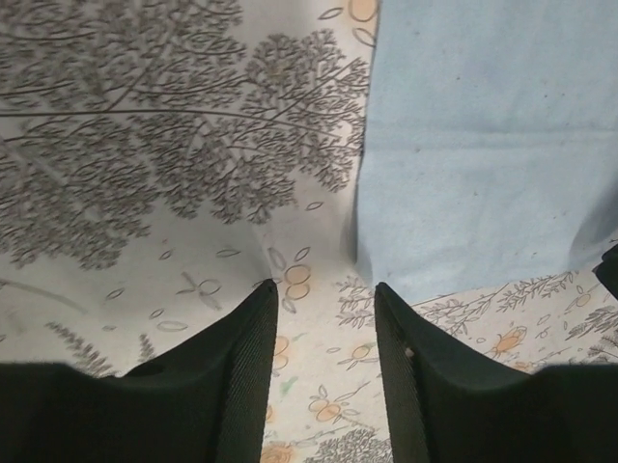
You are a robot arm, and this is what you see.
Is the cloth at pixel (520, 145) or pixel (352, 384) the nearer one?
It looks like the cloth at pixel (520, 145) is nearer.
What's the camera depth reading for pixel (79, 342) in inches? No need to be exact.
Approximately 6 inches.
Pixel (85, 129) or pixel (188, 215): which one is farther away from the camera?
It would be pixel (188, 215).
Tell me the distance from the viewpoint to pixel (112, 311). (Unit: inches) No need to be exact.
Depth: 6 inches.
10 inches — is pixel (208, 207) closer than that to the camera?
yes
